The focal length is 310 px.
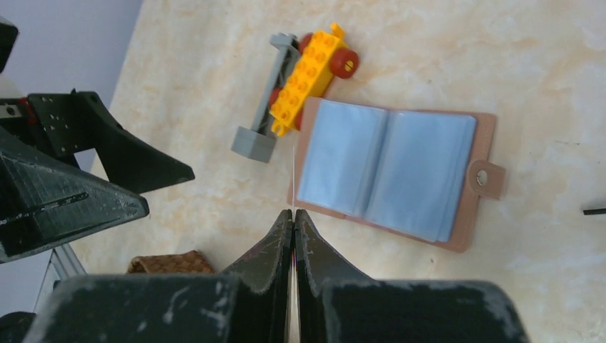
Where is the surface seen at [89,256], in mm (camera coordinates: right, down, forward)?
(-419, 162, 599)

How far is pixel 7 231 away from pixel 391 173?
0.26 m

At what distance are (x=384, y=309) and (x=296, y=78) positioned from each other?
29.4cm

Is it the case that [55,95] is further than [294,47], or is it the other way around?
[294,47]

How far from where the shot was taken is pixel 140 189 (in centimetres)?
28.0

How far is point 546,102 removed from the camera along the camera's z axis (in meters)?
0.21

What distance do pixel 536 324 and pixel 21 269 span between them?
92.4cm

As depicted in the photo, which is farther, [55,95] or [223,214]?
[223,214]

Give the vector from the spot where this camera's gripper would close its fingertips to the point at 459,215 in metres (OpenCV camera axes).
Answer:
(0.116, 0.010, 0.072)

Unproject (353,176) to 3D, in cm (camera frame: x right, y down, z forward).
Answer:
(4.3, 0.3, 26.8)

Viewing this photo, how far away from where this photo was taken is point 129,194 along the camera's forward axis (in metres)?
0.19

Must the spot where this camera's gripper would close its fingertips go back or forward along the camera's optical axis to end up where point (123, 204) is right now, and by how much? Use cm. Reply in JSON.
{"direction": "forward", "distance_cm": 4.0}

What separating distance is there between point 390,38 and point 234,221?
260 mm

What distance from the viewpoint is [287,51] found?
329 millimetres

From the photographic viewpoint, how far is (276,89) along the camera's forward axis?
0.33m

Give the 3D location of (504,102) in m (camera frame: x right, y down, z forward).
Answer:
(0.146, -0.052, 0.222)

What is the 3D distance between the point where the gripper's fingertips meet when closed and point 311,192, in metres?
0.13

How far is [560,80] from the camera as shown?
204mm

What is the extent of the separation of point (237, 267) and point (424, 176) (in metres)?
0.19

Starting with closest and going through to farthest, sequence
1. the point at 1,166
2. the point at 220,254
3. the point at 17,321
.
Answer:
the point at 1,166 → the point at 220,254 → the point at 17,321

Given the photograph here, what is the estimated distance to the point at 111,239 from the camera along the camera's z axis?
553 millimetres

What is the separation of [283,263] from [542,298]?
0.20 meters

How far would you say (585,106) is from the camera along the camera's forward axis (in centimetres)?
19.5

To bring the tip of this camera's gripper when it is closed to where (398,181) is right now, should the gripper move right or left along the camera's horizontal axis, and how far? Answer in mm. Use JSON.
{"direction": "right", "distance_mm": 80}

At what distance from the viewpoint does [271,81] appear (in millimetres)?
334

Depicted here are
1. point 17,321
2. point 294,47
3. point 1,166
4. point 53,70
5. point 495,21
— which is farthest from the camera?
point 53,70

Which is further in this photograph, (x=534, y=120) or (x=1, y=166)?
(x=534, y=120)
